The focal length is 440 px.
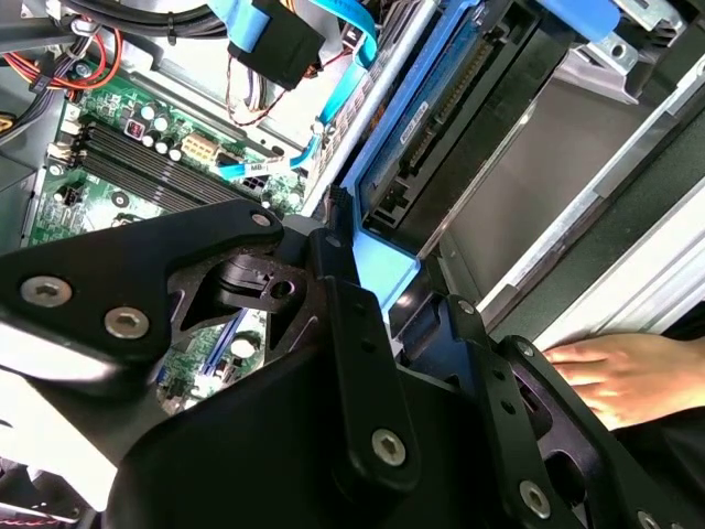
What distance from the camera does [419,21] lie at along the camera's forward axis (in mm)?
141

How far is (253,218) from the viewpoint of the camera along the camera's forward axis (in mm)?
106

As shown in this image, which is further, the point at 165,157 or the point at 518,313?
the point at 165,157

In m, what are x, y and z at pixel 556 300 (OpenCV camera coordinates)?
(0.079, 0.015, 0.166)

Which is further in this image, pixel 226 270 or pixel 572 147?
pixel 572 147

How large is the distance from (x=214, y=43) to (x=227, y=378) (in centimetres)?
27.2

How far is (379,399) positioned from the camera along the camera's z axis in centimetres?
7.1

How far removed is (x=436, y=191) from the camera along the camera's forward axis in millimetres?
139

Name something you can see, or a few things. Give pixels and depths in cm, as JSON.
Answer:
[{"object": "disk", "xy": [425, 119], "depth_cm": 13.0}]

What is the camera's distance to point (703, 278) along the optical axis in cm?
37.3

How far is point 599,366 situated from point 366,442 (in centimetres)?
39.1

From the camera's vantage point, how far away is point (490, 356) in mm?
100

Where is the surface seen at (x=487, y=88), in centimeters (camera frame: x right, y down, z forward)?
(3.9, -5.0, 12.5)

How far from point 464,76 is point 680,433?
2.248ft

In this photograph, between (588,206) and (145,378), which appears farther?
(588,206)

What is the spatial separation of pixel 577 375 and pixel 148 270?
402 mm

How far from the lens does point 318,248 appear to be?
10.9cm

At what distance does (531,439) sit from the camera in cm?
8.0
